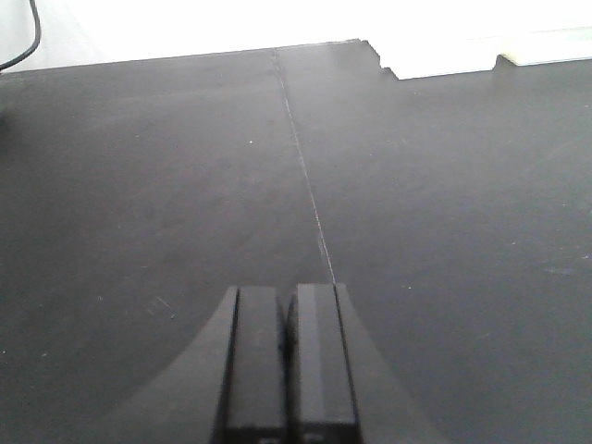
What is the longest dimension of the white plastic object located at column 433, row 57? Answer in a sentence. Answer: Judging from the image, the white plastic object located at column 433, row 57 is about 148 mm long.
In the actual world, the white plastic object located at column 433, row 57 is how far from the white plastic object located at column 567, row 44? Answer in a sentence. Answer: A string stretched from the white plastic object located at column 433, row 57 to the white plastic object located at column 567, row 44 would measure 179 mm.
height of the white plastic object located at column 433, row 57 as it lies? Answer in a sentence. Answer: The white plastic object located at column 433, row 57 rises 45 mm from the table.
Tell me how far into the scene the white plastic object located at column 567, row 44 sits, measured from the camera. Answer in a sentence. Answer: The white plastic object located at column 567, row 44 has a depth from the camera of 600 mm.
